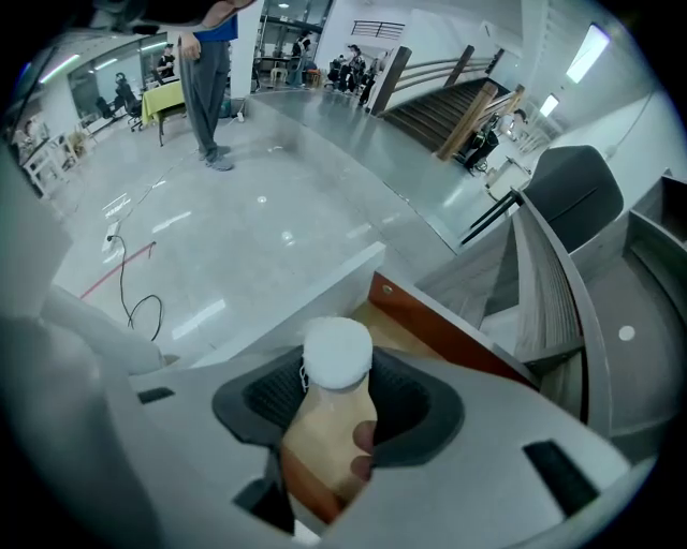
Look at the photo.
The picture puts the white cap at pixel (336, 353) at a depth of 8 cm.
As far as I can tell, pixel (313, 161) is 115 cm from the camera.
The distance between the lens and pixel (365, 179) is 93 cm.
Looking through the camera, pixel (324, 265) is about 82 cm away.
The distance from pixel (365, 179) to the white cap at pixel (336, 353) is 105 cm.
